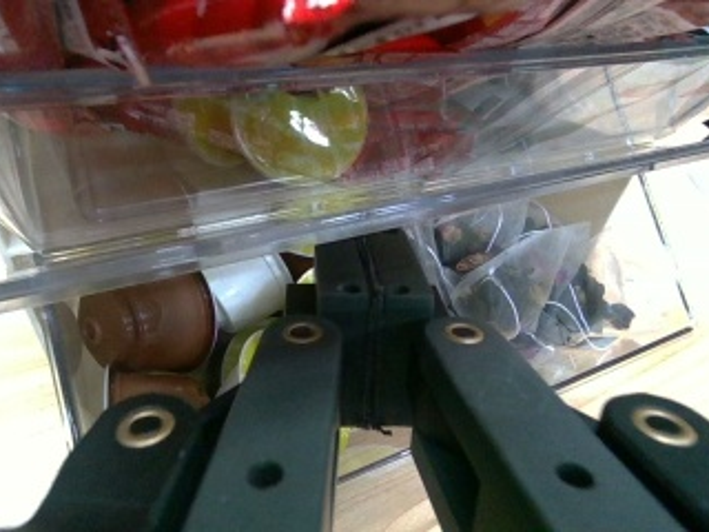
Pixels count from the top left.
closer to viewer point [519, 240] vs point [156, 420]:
Point [156, 420]
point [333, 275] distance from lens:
92 millimetres
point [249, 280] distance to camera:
181 millimetres
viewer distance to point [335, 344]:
75 millimetres
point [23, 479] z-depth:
196 millimetres
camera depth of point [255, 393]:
63 millimetres
